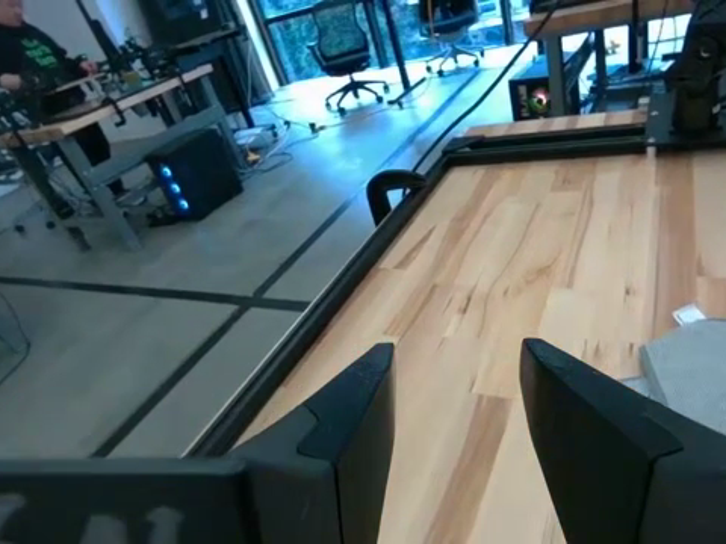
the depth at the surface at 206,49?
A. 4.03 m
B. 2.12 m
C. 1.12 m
A. 4.03 m
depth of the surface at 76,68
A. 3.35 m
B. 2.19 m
A. 3.35 m
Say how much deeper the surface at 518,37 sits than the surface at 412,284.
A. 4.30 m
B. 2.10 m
A. 4.30 m
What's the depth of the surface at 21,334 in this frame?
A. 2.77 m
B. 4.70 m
A. 2.77 m
